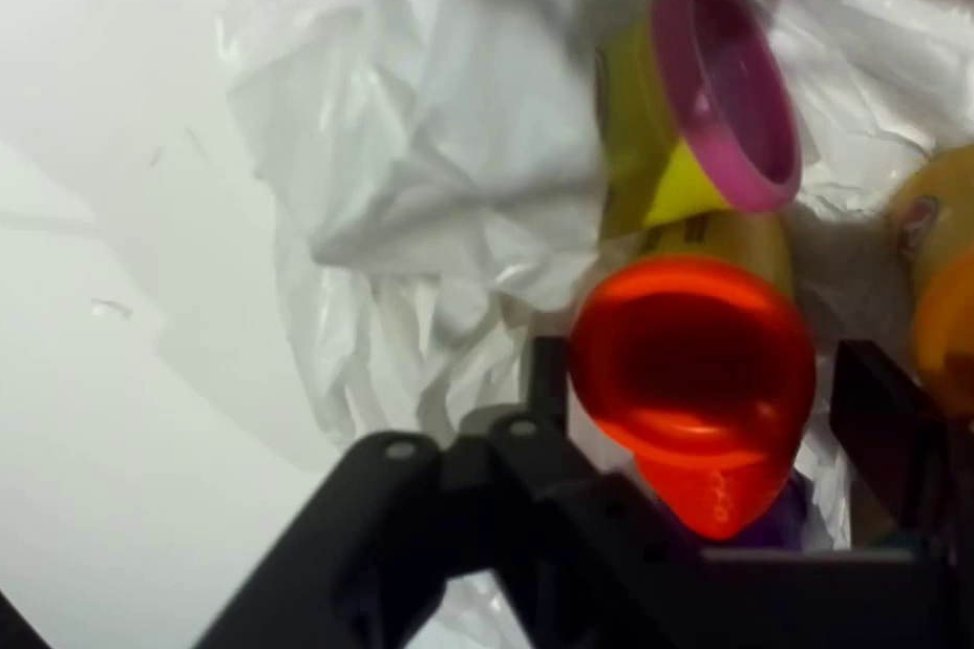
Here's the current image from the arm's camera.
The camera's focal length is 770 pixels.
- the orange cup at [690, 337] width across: 46 millimeters.
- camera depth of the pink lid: 150 millimeters.
